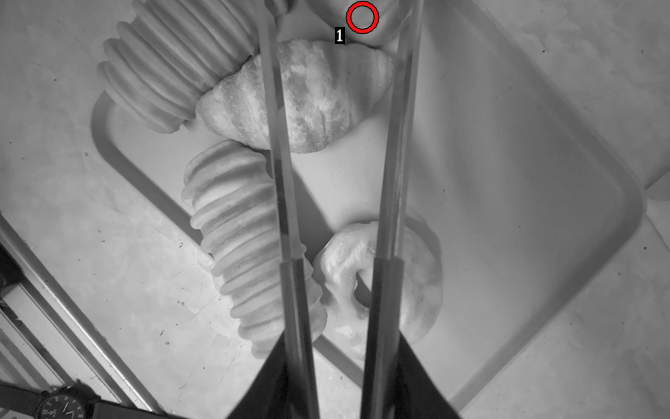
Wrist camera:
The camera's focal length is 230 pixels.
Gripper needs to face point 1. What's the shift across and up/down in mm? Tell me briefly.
Correction is 17 mm to the right and 119 mm up.

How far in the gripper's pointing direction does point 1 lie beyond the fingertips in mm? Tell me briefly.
I'd say 119 mm.

